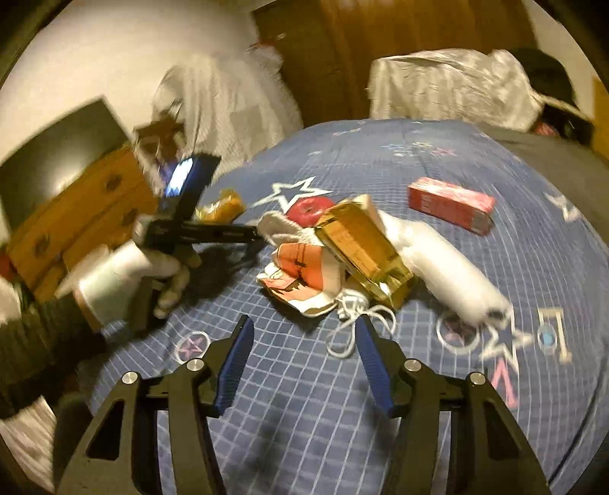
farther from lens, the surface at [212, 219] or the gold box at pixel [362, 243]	the surface at [212, 219]
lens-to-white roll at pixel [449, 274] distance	16 cm
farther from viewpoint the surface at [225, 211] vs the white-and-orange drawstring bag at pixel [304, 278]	the surface at [225, 211]
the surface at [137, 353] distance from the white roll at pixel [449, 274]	31 cm
